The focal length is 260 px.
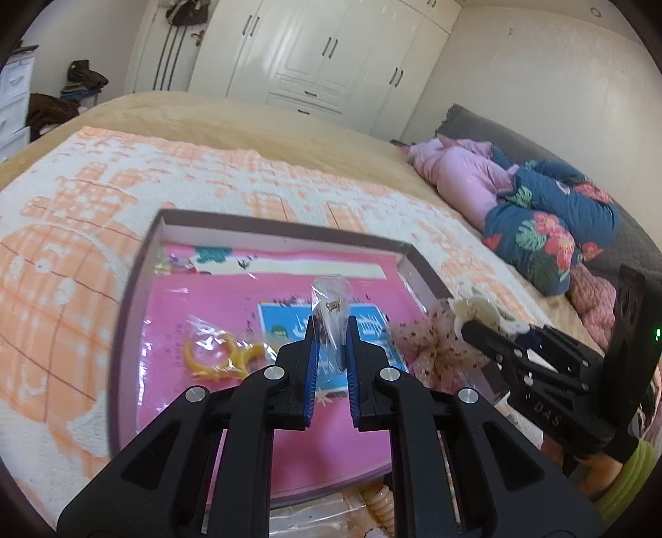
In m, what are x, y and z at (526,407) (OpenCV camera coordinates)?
(0.104, 0.076, 0.089)

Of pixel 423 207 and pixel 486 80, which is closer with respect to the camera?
pixel 423 207

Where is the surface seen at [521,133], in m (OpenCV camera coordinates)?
(1.445, -0.989, 1.339)

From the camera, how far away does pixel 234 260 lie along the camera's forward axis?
0.230 m

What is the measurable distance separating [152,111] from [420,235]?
86.5 cm

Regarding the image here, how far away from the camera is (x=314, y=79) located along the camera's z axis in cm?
199.2

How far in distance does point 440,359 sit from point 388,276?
0.132 metres

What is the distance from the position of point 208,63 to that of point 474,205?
2417 millimetres

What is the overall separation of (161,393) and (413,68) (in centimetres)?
311.3

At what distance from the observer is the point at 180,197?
27.2 cm

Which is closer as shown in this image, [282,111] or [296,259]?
[296,259]

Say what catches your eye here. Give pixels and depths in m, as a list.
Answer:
- speckled pink bow (435,347): 0.213 m
- shallow box (137,289): 0.137 m
- bag (211,355): 0.143 m

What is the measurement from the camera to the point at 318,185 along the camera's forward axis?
43.9 centimetres

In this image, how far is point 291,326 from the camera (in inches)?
7.80

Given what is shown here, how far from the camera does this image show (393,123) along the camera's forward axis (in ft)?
8.188

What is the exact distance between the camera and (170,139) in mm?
404

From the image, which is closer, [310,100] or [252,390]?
[252,390]

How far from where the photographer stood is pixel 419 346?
0.681 feet
